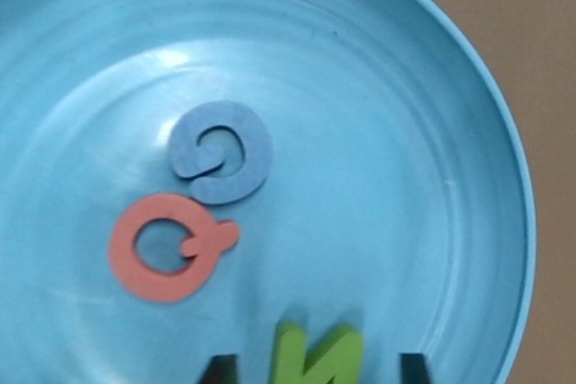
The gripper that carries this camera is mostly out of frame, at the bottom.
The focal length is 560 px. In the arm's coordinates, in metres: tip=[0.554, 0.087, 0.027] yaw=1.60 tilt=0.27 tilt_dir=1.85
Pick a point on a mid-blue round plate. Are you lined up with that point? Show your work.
Mid-blue round plate: pixel (19, 75)
Going straight down, the gripper lands at: (303, 355)
Gap right in the image: about -0.080 m
Gap up in the image: about 0.090 m
Image right, in the arm's axes = (cos(yaw), sin(yaw)) = (cos(1.60), sin(1.60)) = (-0.029, 1.000)
Image up, in the arm's axes = (-sin(yaw), cos(yaw)) = (-1.000, -0.029)
Move = gap right * image right + gap up * image up = -0.080 * (-0.029, 1.000) + 0.090 * (-1.000, -0.029) = (-0.088, -0.083) m
Target = tip + move = (0.554, 0.087) + (-0.088, -0.083) = (0.466, 0.004) m
Length of the move = sqrt((-0.088)^2 + (-0.083)^2) = 0.121 m
Lined up (within 0.02 m)? 0.121 >= 0.02, so no
